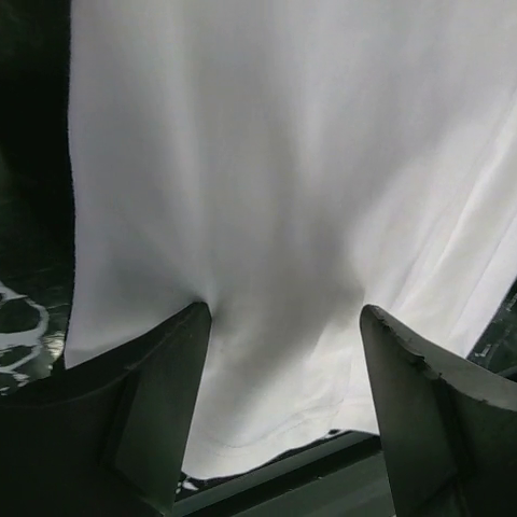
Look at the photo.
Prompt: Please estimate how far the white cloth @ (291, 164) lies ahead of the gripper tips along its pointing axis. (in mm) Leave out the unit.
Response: 27

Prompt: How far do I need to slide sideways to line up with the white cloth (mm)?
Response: right by 3

